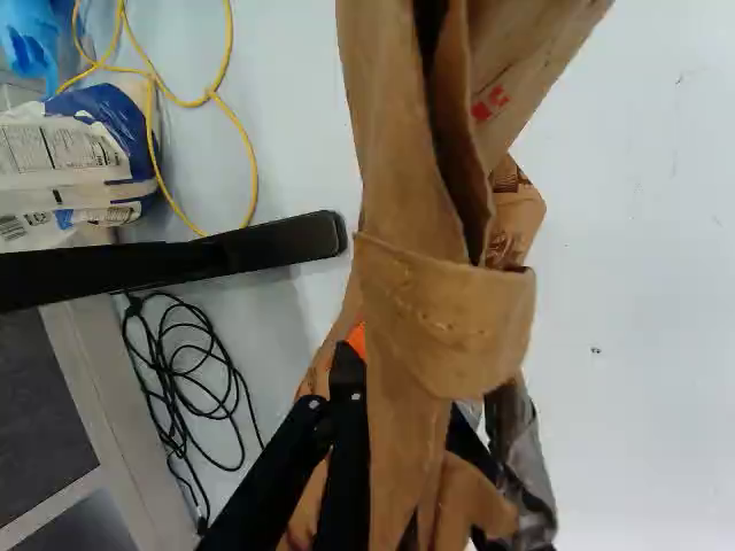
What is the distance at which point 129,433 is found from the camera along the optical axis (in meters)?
0.627

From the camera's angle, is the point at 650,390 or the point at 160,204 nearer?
the point at 650,390

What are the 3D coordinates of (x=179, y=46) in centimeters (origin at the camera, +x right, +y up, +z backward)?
(-33.1, 40.1, -44.4)

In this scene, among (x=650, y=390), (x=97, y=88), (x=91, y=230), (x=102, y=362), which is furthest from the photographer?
(x=102, y=362)

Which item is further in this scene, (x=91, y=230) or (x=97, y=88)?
(x=91, y=230)

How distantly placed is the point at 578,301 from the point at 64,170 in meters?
0.711

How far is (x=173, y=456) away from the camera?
0.683 meters

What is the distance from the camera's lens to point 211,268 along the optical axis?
16.51 inches

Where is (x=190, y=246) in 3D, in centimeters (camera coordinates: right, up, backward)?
(-26.4, 5.7, -38.3)

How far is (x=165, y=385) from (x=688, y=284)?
0.931 meters

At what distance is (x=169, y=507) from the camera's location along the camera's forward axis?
0.672m

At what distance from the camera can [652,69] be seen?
0.870 feet

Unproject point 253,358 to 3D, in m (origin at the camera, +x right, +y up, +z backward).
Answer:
(-0.240, -0.138, -0.526)

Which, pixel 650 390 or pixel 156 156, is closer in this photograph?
pixel 650 390

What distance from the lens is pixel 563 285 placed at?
0.331 metres

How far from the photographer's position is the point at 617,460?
347 mm

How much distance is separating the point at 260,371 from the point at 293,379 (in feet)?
0.251

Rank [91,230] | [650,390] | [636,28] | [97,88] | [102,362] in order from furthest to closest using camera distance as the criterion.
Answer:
[102,362]
[91,230]
[97,88]
[650,390]
[636,28]

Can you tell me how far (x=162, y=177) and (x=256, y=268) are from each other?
0.293 m

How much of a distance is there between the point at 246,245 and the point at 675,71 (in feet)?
1.796

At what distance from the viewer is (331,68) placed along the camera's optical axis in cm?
37.1

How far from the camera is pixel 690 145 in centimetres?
26.8

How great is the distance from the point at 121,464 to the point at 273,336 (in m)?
0.513
